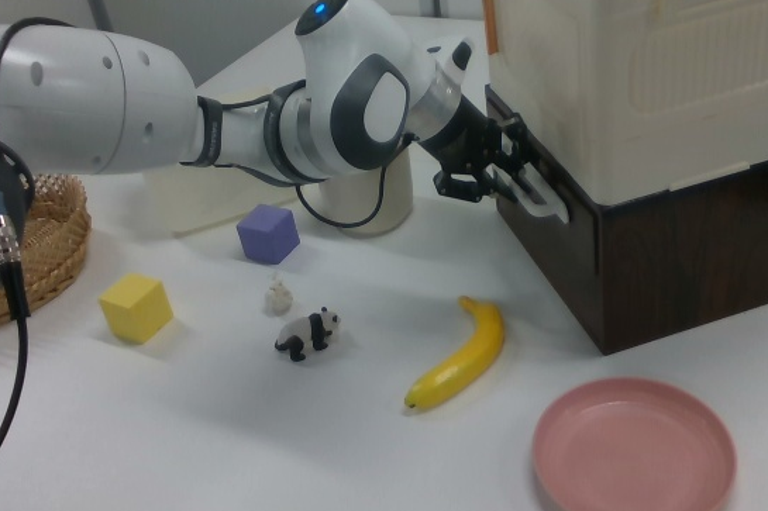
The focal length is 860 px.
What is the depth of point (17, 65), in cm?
57.0
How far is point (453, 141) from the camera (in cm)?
92.8
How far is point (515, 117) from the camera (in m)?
0.980
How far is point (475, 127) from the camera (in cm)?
93.6
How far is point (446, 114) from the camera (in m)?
0.899
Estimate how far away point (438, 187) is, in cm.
100.4
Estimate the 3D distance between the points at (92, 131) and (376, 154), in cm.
28.3
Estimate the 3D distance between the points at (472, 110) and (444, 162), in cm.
6.7
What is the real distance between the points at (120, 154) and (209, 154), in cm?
18.0
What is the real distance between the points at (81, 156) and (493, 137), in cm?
48.7
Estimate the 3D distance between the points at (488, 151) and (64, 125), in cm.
50.1
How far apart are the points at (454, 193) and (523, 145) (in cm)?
9.9
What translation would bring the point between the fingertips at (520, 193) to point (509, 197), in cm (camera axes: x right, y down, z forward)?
-1.6, 0.5, -1.5
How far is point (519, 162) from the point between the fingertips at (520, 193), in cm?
6.1
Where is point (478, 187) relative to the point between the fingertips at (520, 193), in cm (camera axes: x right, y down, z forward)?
-5.4, -0.6, -2.8
